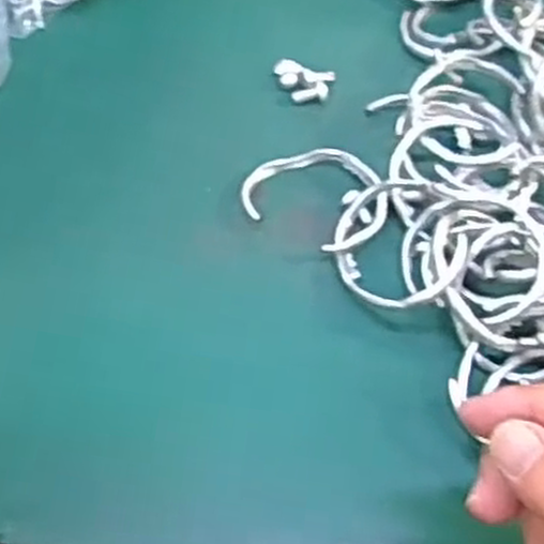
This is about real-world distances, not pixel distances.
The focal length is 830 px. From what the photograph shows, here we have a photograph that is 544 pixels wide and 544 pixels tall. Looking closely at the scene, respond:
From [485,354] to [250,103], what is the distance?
176 millimetres

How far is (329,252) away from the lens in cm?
38.8

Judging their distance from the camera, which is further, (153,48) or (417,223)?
(153,48)

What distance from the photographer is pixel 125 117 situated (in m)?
0.432

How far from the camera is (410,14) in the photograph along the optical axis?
0.466 metres

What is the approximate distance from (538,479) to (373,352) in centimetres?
12.0

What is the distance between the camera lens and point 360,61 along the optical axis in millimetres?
453

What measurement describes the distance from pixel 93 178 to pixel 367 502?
0.666ft

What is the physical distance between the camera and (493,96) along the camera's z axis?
0.438 m

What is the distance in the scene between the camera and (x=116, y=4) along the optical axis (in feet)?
1.548

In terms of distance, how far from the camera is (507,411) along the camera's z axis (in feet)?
0.885

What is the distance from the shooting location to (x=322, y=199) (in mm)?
401

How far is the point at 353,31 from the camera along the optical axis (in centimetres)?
46.5

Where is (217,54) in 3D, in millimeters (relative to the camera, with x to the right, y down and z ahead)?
(-30, -121, 455)

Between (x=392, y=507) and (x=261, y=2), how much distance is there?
291 mm

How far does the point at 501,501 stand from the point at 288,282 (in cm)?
14.7

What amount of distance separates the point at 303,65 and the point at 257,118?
0.136ft

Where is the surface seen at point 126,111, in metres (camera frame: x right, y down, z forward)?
(-0.077, -0.085, 0.433)

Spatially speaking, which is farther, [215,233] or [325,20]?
[325,20]

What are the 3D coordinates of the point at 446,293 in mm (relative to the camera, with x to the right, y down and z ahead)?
(73, 9, 358)

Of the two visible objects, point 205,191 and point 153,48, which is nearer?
point 205,191
